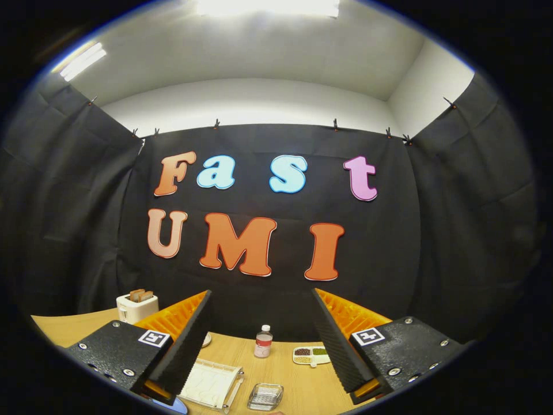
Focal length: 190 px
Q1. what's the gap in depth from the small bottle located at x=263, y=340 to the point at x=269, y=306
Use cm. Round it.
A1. 25 centimetres.

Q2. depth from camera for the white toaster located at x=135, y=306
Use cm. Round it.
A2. 46 centimetres.

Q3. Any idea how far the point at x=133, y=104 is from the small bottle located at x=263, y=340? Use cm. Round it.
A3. 285 centimetres.

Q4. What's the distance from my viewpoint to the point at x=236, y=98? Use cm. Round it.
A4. 137 centimetres.

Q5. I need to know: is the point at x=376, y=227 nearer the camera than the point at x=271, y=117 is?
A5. Yes.

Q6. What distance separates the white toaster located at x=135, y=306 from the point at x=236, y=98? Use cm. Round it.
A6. 179 centimetres.

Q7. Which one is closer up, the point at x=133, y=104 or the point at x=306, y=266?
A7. The point at x=306, y=266.

